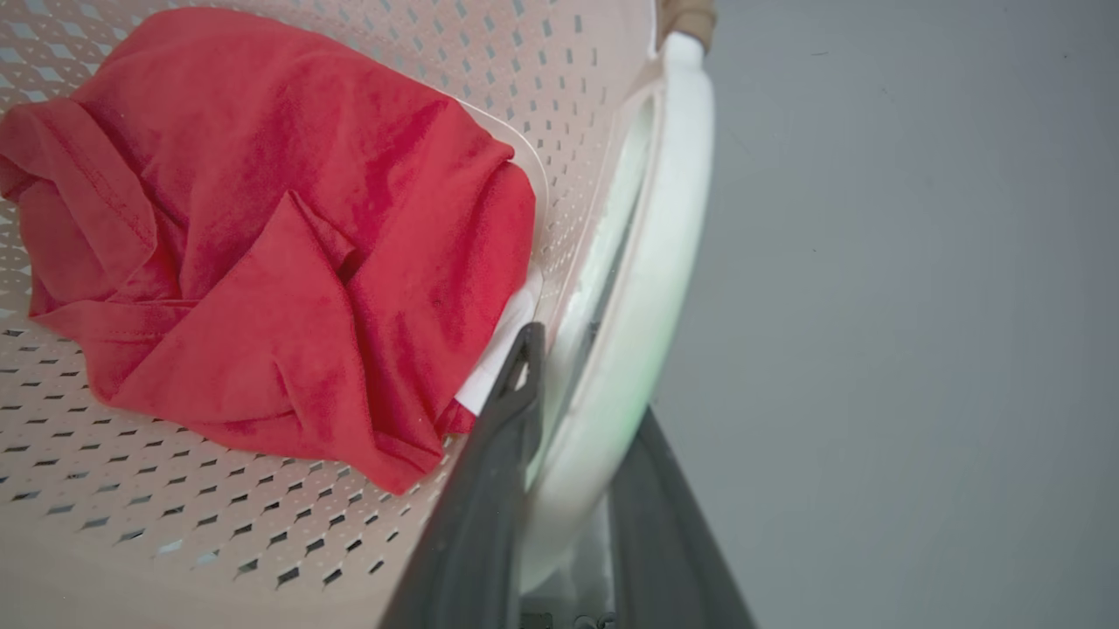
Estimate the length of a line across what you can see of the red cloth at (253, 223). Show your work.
Physical span ≈ 18.8 cm
Opposite edges: (184, 425), (319, 36)
Span in pixels = sqrt((319 - 184)^2 + (425 - 36)^2) = 412 px
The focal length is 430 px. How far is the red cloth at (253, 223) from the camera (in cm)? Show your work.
Depth = focal length * physical span / span in pixels = 430 * 18.8 / 412 = 19.6 cm
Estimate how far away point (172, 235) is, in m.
0.194
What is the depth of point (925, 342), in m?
0.412
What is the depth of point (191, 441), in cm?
17.9
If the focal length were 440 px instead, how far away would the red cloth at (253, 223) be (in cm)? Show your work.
Depth = focal length * physical span / span in pixels = 440 * 18.8 / 412 = 20.1 cm
